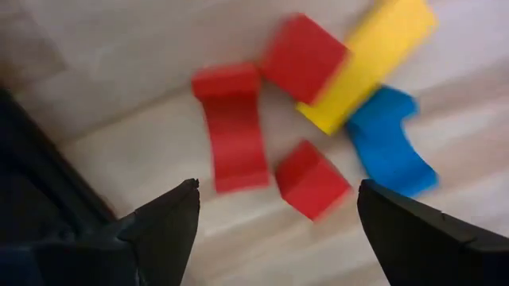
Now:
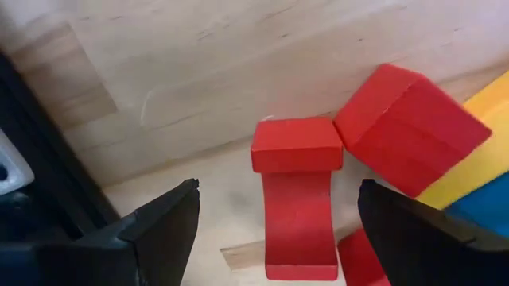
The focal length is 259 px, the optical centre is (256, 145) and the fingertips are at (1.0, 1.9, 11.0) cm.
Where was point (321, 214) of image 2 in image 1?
[252, 130]
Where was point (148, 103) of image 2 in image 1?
[96, 60]
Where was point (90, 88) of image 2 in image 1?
[38, 48]
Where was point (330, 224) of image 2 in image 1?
[260, 137]
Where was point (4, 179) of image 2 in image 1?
out of view
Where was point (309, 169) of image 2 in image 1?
[236, 91]
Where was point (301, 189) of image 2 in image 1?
[233, 113]
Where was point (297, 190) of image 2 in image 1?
[230, 114]
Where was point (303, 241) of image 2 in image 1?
[240, 156]
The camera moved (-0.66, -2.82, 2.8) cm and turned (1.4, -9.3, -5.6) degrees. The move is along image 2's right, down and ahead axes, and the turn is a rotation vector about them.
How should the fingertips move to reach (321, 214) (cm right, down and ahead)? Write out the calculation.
Same point in image 1: (252, 130)
Lens distortion: small
With the camera's turn undone = (252, 130) rotated by (-1.4, 9.3, 5.6) degrees = (295, 138)
Shift in y = 138 - 214 = -76 px
Pixels from centre = 138 - 145 = -7 px
Depth = (focal length * move down - pixels from centre * move ahead) / shift = (259 * (-2.82) - (-7) * 2.8) / (-76) = (-730.38 - (-19.6)) / (-76) = -710.78 / (-76) = 9.4 cm
Right of the camera = (x - centre x) * depth / focal length = (321 - 256) * 9.4 / 259 = 2.4 cm
Down from the camera = (y - centre y) * depth / focal length = (214 - 145) * 9.4 / 259 = 2.5 cm
Offset = (right, down, depth) - fingertips = (2.4, 2.5, 9.4) - (1.0, 1.9, 11.0) = (1.4, 0.6, -1.6) cm
Between the fingers? yes
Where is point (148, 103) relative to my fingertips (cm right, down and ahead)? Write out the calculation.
Same point in image 1: (96, 60)
Lens distortion: small
With the camera's turn undone = (96, 60) rotated by (-1.4, 9.3, 5.6) degrees = (158, 61)
Shift in y = 61 - 103 = -42 px
Pixels from centre = 61 - 145 = -84 px
Depth = (focal length * move down - pixels from centre * move ahead) / shift = (259 * (-2.82) - (-84) * 2.8) / (-42) = (-730.38 - (-235.2)) / (-42) = -495.18 / (-42) = 11.8 cm
Right of the camera = (x - centre x) * depth / focal length = (148 - 256) * 11.8 / 259 = -4.9 cm
Down from the camera = (y - centre y) * depth / focal length = (103 - 145) * 11.8 / 259 = -1.9 cm
Offset = (right, down, depth) - fingertips = (-4.9, -1.9, 11.8) - (1.0, 1.9, 11.0) = (-5.9, -3.8, 0.8) cm
Between the fingers? no
